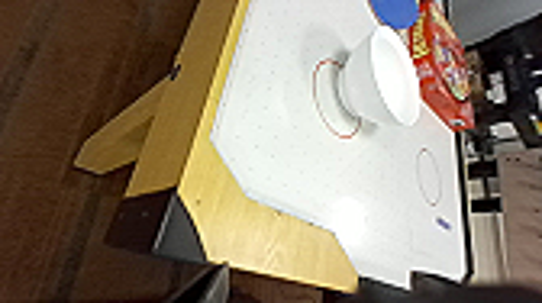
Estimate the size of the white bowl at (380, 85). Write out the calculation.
Actual span ≈ 13.7 cm
Endpoints: (380, 27), (380, 120)
Span in the image = 120 − 27 = 93 px
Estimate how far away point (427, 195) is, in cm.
63.2
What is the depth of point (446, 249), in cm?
64.9
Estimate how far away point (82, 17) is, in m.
0.947
